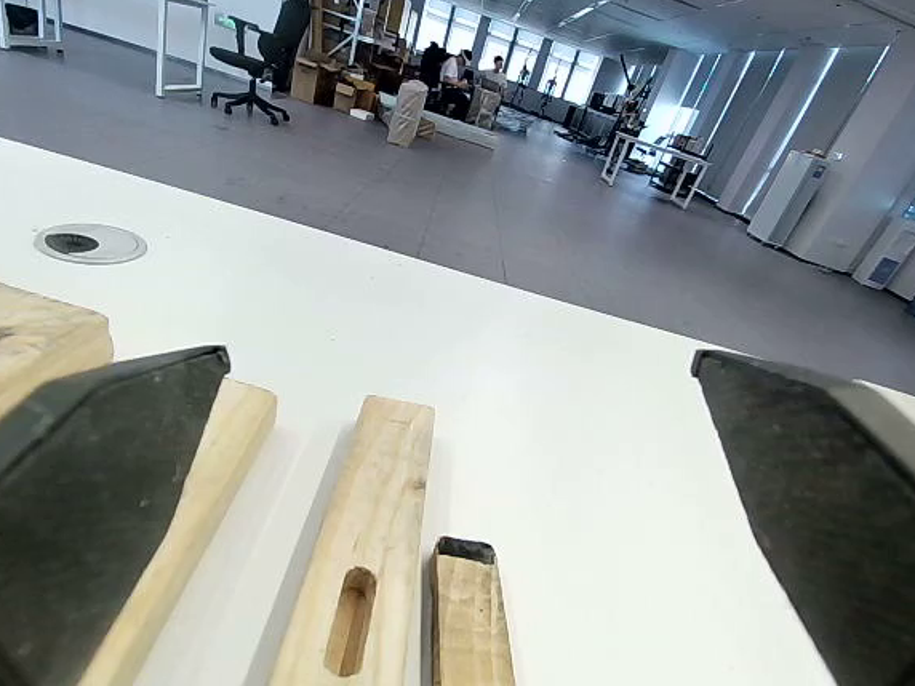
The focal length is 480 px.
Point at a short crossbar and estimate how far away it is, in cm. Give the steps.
Pixel: (466, 613)
Edge pixels: (430, 611), (505, 610)
Size in the image = √((505 - 430)² + (611 - 610)²) = 75 px
Actual size ≈ 2.6 cm
Distance = focal length × actual size / size in the image = 480 × 2.6 / 75 = 16.6 cm
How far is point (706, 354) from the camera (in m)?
0.092
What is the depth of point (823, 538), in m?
0.062
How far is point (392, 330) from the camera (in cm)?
32.8
